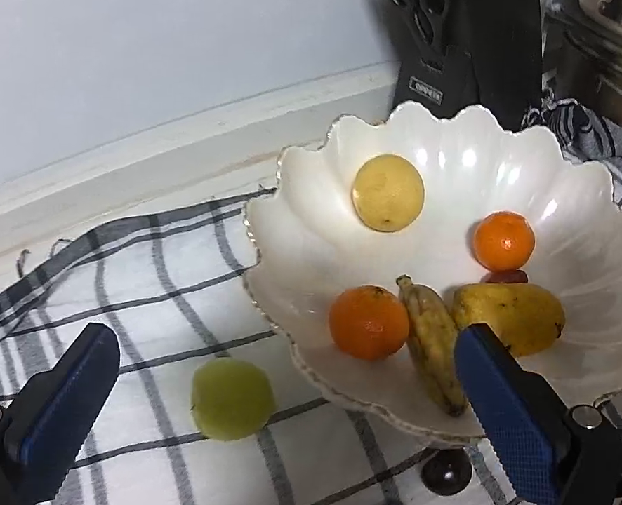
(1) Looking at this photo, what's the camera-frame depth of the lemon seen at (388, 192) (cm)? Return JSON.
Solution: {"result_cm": 30.5}
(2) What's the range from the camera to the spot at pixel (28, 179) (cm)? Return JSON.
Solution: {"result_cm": 33.1}
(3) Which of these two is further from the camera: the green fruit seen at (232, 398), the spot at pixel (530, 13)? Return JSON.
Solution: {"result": "spot at pixel (530, 13)"}
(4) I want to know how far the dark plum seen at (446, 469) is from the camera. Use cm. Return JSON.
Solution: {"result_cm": 20.3}
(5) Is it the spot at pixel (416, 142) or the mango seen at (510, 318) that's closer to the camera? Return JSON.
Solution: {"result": "mango seen at (510, 318)"}
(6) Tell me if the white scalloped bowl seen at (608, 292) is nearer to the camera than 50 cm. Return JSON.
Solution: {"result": true}
